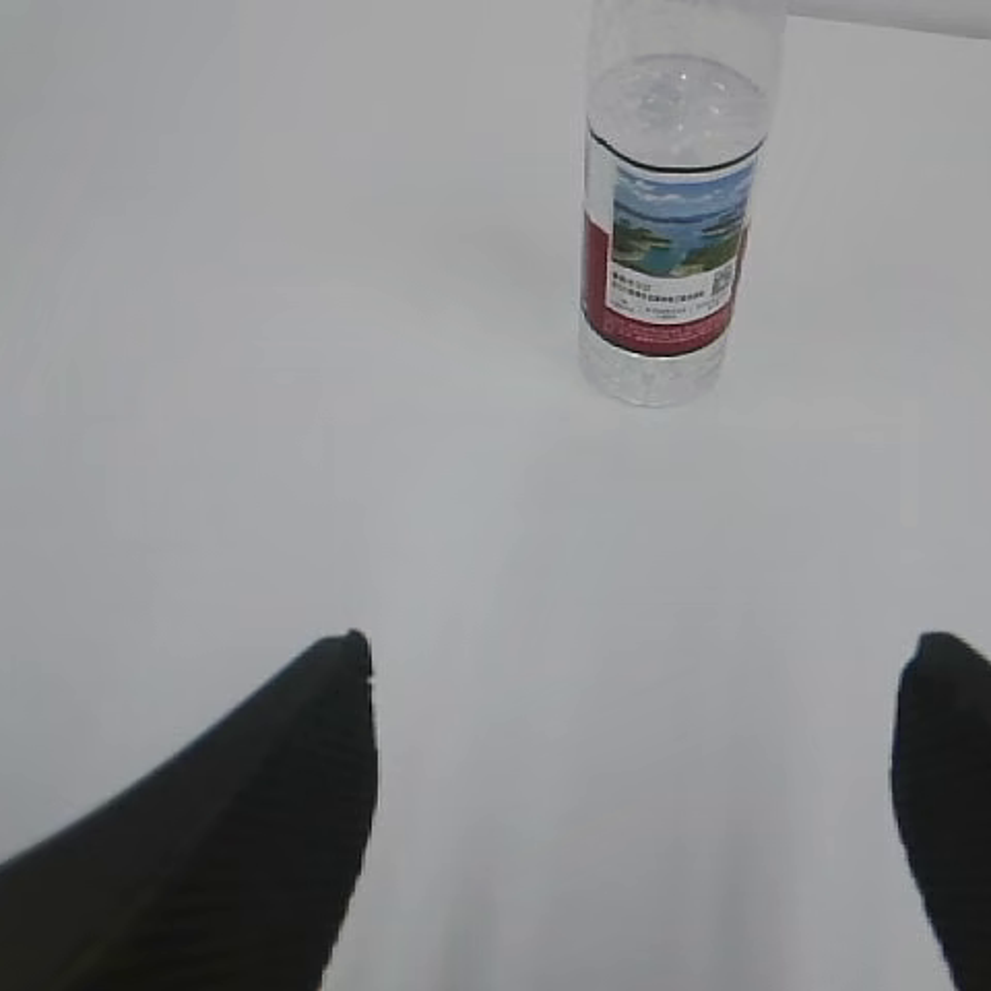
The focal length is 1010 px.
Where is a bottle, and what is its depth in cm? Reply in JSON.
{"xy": [684, 71], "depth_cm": 30.5}
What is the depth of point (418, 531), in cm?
37.8
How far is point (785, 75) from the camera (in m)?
0.570
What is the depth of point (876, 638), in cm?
36.8
